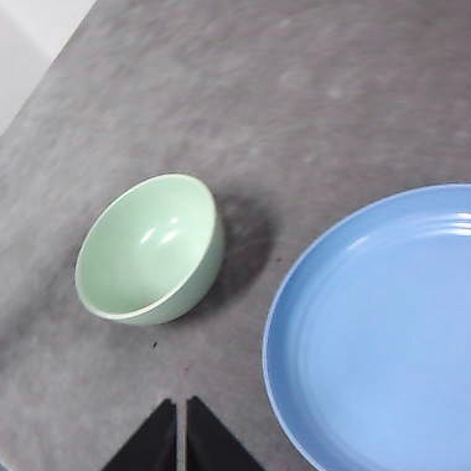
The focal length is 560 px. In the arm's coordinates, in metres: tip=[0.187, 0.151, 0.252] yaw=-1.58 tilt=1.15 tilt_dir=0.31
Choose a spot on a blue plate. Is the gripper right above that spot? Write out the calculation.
Blue plate: at (429, 347)
Spot straight below the gripper: below the image
Error right in the image ≈ 0.029 m
Error up in the image ≈ 0.127 m
Image right, in the arm's axes = (cos(yaw), sin(yaw)) = (cos(-1.58), sin(-1.58)) = (-0.009, -1.000)
Image up, in the arm's axes = (-sin(yaw), cos(yaw)) = (1.000, -0.009)
Move = error right · image right + error up · image up = 0.029 · (-0.009, -1.000) + 0.127 · (1.000, -0.009) = (0.127, -0.030) m
New position = tip + move = (0.187, 0.151) + (0.127, -0.030) = (0.314, 0.121) m
Distance to move = √(0.127² + (-0.030)²) = 0.130 m
Lined up (within 0.02 m)? 0.130 ≥ 0.02, so no
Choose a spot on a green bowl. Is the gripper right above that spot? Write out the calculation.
Green bowl: at (146, 248)
Spot straight below the gripper: below the image
Error right in the image ≈ -0.171 m
Error up in the image ≈ 0.288 m
Image right, in the arm's axes = (cos(yaw), sin(yaw)) = (cos(-1.58), sin(-1.58)) = (-0.009, -1.000)
Image up, in the arm's axes = (-sin(yaw), cos(yaw)) = (1.000, -0.009)
Move = error right · image right + error up · image up = -0.171 · (-0.009, -1.000) + 0.288 · (1.000, -0.009) = (0.290, 0.168) m
New position = tip + move = (0.187, 0.151) + (0.290, 0.168) = (0.477, 0.319) m
Distance to move = √(0.290² + 0.168²) = 0.335 m
Lined up (within 0.02 m)? 0.335 ≥ 0.02, so no
